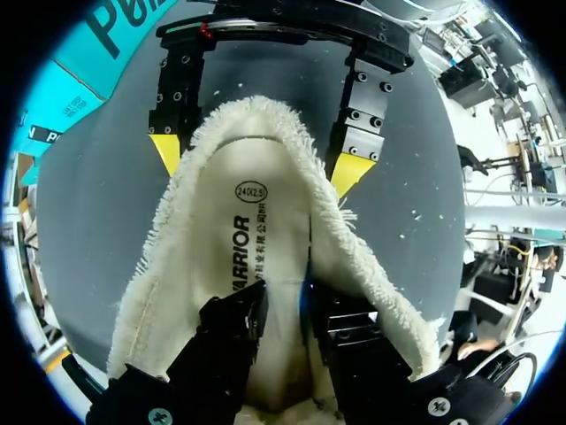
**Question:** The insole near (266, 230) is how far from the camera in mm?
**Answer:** around 106 mm

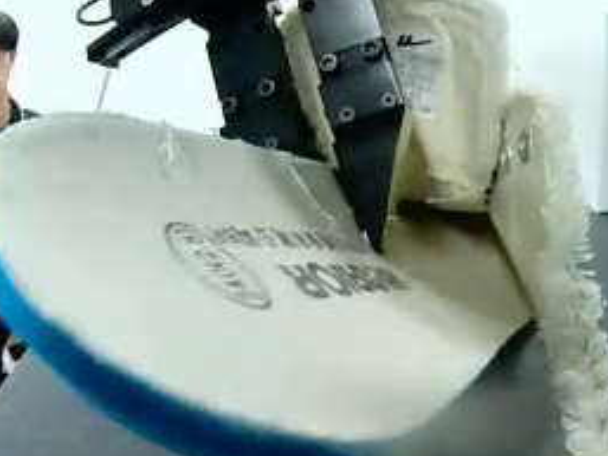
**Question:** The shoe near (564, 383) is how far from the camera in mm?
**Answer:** around 83 mm

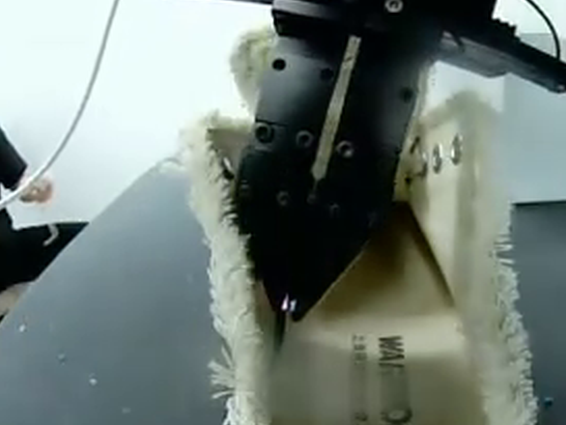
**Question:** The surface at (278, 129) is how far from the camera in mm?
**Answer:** around 124 mm

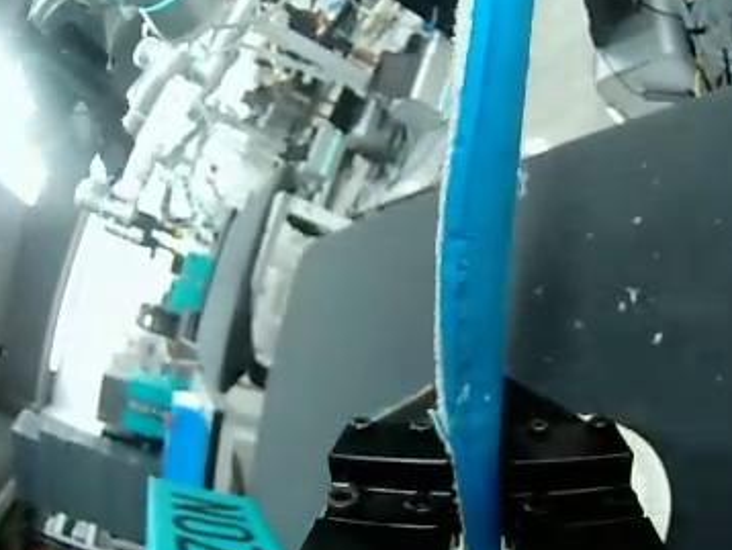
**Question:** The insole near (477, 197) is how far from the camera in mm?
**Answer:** around 61 mm

